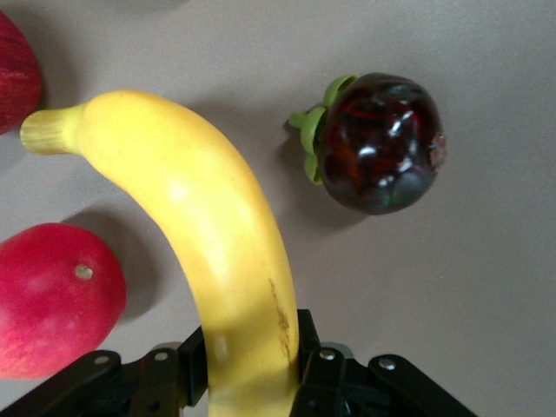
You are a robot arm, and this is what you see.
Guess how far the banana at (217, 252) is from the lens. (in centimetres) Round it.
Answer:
11
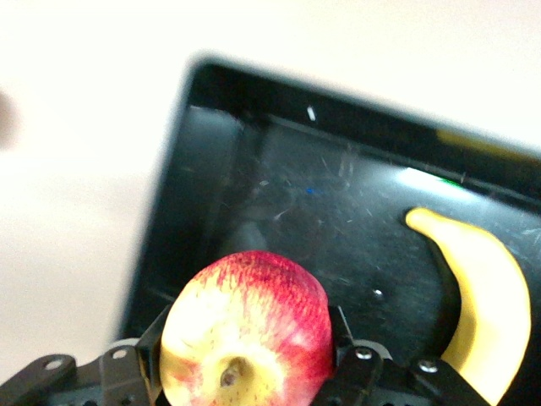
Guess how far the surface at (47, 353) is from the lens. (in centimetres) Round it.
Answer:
31
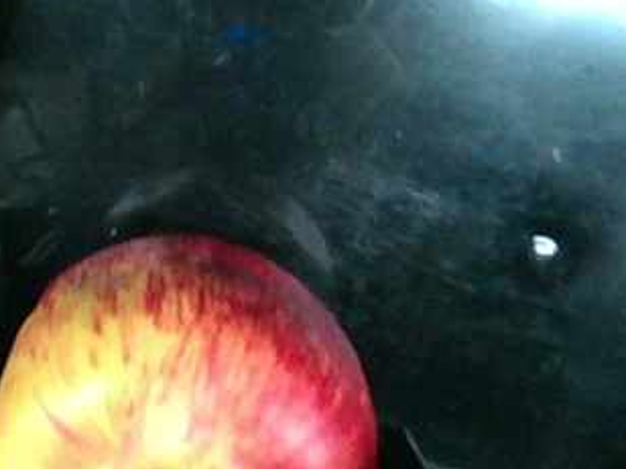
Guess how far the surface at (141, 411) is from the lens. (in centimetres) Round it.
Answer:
12
